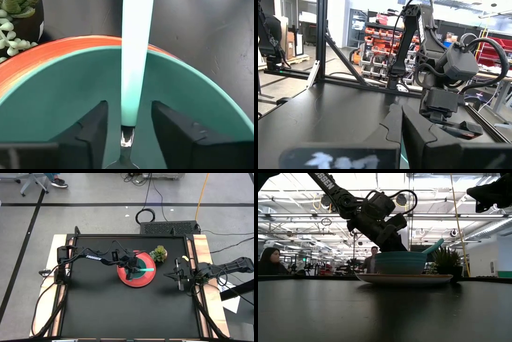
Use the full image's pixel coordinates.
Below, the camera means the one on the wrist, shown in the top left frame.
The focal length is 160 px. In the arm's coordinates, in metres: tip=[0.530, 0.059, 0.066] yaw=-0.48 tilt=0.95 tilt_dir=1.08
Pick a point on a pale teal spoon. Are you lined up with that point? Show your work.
Pale teal spoon: pixel (136, 49)
Going straight down, the gripper lands at: (131, 109)
Error right in the picture: about 0.001 m
Error up in the picture: about 0.016 m
Picture right, in the arm's axes = (cos(yaw), sin(yaw)) = (cos(-0.48), sin(-0.48)) = (0.887, -0.462)
Picture up, in the arm's axes = (-sin(yaw), cos(yaw)) = (0.462, 0.887)
Move = error right * picture right + error up * picture up = 0.001 * (0.887, -0.462) + 0.016 * (0.462, 0.887) = (0.008, 0.014) m
Goal = tip + move = (0.530, 0.059) + (0.008, 0.014) = (0.538, 0.073) m
Distance to move = sqrt(0.008^2 + 0.014^2) = 0.016 m
Lined up (within 0.02 m)? 0.016 < 0.02, so yes
